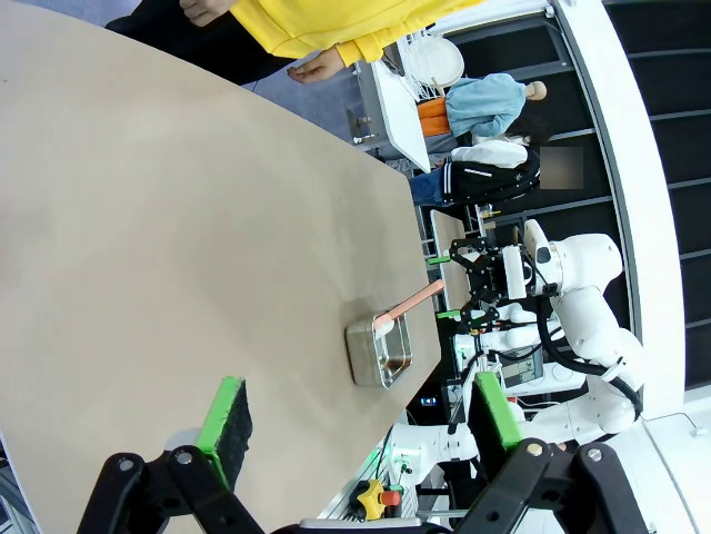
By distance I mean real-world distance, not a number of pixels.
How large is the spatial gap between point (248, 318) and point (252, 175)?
185 mm

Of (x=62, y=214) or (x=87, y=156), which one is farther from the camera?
(x=87, y=156)

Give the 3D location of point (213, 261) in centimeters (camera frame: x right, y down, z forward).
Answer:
(-14.8, -1.2, 40.7)

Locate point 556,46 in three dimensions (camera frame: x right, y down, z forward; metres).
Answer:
(2.361, -2.659, 3.799)

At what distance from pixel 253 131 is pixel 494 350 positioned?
1999mm

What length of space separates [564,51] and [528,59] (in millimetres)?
474

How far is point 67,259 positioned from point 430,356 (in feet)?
3.324

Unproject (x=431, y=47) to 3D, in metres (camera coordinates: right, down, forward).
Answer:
(0.375, -1.101, 1.737)

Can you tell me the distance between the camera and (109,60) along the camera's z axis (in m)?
0.295

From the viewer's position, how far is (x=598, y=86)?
350.2cm

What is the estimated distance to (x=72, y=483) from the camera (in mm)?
212

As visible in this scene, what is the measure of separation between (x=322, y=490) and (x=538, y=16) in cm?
524.5

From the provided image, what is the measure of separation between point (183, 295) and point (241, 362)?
0.103 metres

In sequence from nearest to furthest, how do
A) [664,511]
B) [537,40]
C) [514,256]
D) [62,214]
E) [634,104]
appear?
[62,214], [514,256], [664,511], [634,104], [537,40]

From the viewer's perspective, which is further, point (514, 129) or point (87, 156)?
point (514, 129)

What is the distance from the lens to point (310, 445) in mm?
504

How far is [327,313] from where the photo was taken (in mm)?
614

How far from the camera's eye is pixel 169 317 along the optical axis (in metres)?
0.339

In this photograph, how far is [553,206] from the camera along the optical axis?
4.125 meters

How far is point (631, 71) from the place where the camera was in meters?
3.304

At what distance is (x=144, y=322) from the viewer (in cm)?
31.2

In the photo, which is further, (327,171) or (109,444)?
(327,171)

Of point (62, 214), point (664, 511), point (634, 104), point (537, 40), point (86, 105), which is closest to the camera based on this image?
point (62, 214)
